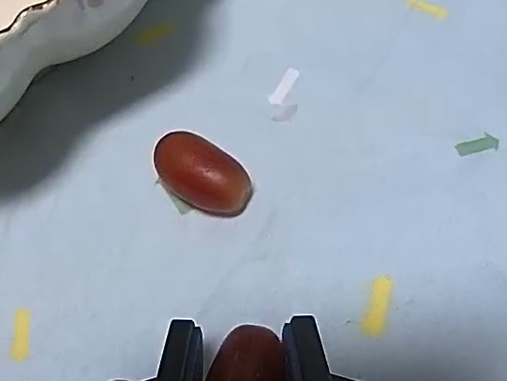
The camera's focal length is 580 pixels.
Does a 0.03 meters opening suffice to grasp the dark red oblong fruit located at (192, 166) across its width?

Yes.

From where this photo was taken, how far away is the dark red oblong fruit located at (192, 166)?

Around 15.6 centimeters.

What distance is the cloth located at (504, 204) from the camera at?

Around 14.8 centimeters.

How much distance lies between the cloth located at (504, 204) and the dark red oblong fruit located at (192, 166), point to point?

Around 8.7 centimeters.

